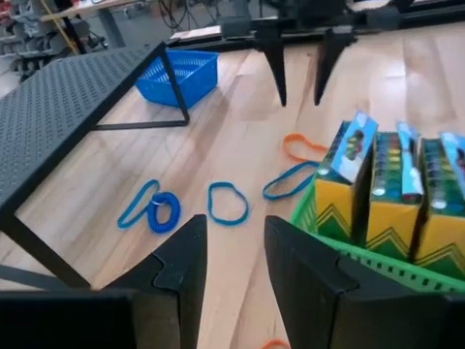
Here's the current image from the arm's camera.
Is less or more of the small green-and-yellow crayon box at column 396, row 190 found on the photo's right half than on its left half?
more
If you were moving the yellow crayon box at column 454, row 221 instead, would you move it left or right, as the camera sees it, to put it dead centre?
left
